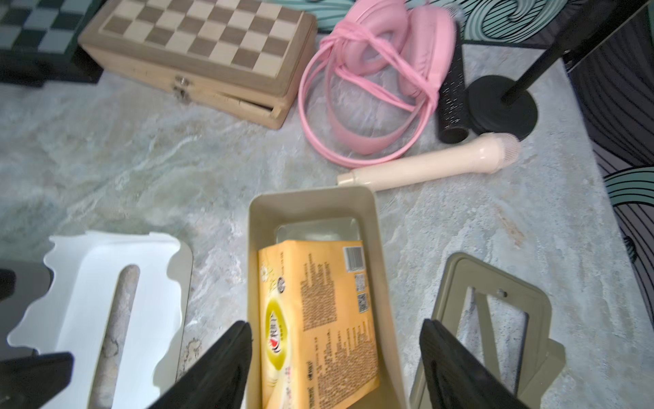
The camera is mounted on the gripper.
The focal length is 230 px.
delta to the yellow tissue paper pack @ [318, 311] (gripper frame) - 1.2 centimetres left / 7.1 centimetres down / 6.8 centimetres forward
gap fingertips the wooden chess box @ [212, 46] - 34.2 centimetres
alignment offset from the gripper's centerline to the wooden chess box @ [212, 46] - 15.6 centimetres left / 12.2 centimetres up
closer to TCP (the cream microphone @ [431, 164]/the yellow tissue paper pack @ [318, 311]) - the yellow tissue paper pack
